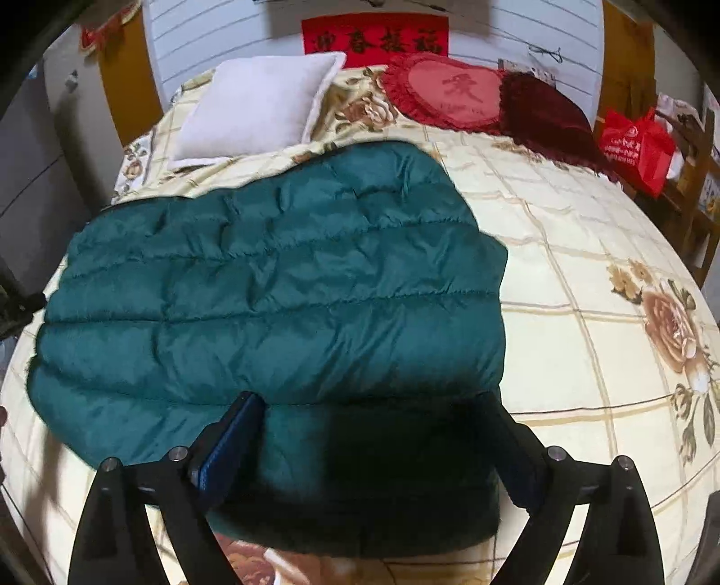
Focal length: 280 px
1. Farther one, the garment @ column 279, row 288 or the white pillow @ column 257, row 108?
The white pillow
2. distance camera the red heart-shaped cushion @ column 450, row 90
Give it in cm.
60.2 cm
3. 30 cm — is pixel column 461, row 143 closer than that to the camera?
Nope
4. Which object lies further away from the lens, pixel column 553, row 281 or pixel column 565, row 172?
Pixel column 565, row 172
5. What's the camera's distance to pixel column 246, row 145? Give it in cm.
51.6 cm
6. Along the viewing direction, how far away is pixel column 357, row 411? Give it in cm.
10.9 cm
